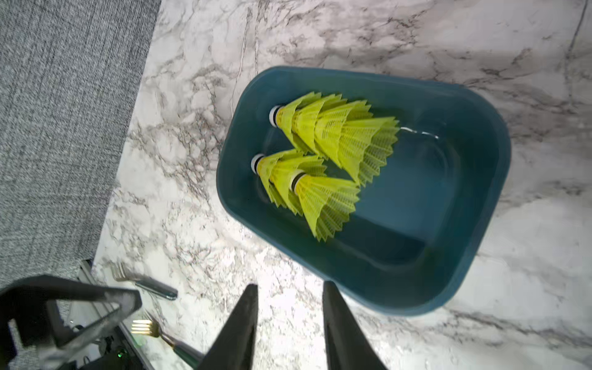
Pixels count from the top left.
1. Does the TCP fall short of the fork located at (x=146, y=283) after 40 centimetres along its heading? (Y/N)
N
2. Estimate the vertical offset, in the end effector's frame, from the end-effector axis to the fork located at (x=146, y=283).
down by 25.9 centimetres
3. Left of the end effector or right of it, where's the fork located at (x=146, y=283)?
left
